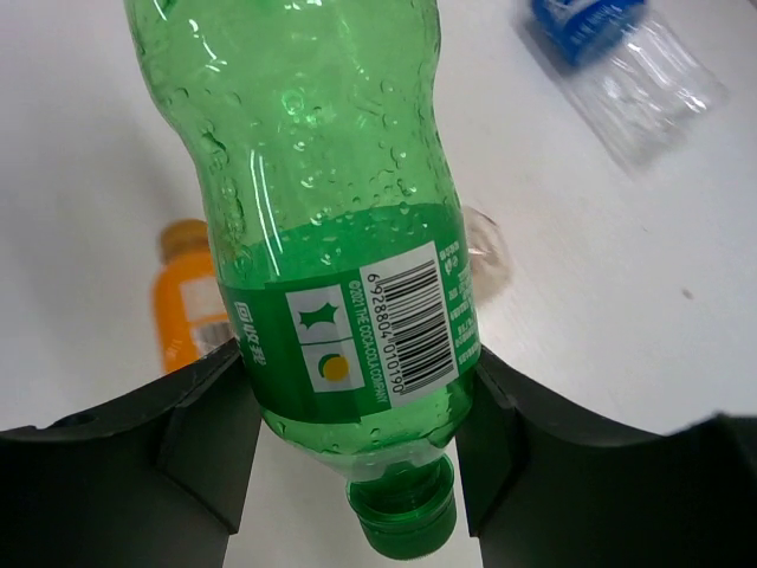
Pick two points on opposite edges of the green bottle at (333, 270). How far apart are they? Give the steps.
Real size ~ 5.7 cm
Edge pixels: (220, 285), (466, 254)
Size in pixels = sqrt((466 - 220)**2 + (285 - 254)**2) = 248 px
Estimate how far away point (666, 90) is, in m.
0.384
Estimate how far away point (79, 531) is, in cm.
6.1
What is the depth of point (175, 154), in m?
0.366
